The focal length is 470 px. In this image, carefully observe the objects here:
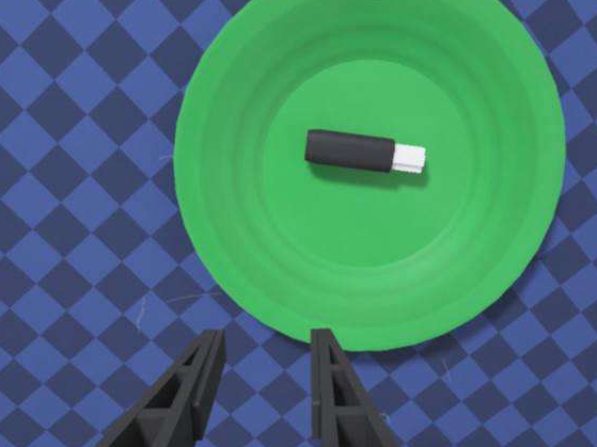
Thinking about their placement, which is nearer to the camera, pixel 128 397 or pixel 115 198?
pixel 115 198

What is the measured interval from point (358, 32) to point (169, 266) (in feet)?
0.49

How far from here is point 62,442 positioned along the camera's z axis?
10.88 inches

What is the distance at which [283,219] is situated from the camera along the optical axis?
9.57 inches

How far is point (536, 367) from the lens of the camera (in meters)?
0.27

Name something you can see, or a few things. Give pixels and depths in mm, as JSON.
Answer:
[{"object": "plug", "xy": [361, 152], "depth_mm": 221}, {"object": "plate", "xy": [361, 223], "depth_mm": 244}]

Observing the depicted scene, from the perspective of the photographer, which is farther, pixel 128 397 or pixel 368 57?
pixel 128 397

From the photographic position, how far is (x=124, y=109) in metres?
0.23

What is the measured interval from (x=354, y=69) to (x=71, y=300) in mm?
190

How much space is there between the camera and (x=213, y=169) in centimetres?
22.7

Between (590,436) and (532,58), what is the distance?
0.23 metres

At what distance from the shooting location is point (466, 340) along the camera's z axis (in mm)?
264

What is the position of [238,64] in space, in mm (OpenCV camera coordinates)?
(-27, -72, 215)

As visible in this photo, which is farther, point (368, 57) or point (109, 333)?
point (109, 333)

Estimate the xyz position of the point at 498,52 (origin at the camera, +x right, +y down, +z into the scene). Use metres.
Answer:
(0.091, -0.078, 0.214)

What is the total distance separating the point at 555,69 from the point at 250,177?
0.526 ft

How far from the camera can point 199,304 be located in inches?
10.15

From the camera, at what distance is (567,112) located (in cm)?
23.6
